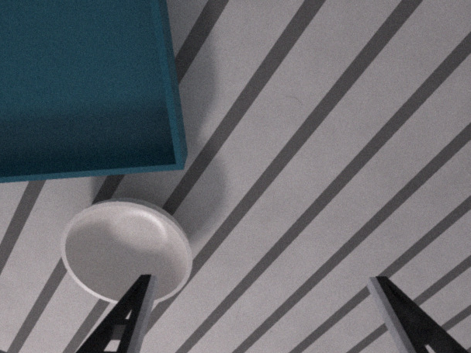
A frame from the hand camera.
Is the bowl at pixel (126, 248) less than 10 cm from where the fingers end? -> nope
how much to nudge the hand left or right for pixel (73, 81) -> 10.5 cm left
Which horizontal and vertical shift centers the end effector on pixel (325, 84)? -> 4.3 cm right, 5.1 cm up
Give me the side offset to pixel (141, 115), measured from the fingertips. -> 6.7 cm left
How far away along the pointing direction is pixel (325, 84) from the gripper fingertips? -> 11.0 cm
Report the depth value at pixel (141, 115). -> 20.7 cm
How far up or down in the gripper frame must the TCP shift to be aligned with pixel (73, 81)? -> 5.4 cm up
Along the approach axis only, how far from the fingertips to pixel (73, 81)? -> 10.4 cm
